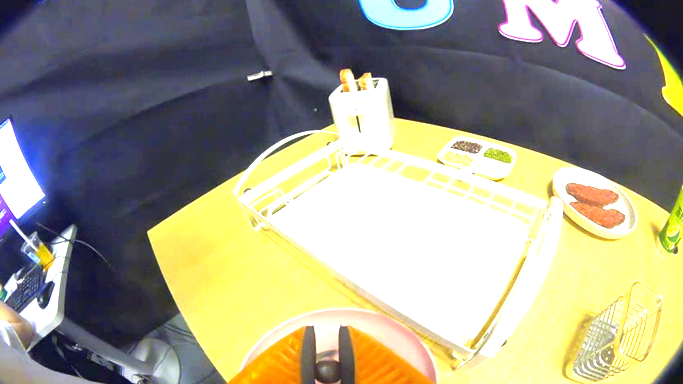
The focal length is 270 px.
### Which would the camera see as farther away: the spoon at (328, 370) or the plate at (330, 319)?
the plate

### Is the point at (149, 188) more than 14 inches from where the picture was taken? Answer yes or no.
yes

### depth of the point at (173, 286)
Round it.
14 inches

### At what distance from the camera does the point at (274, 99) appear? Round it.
40 inches

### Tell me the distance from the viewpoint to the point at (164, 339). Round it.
32 inches

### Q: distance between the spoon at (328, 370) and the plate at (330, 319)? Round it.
6 inches

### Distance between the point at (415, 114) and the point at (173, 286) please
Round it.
32 inches

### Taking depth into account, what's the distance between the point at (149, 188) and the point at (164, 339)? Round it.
30 inches

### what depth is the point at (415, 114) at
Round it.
32 inches

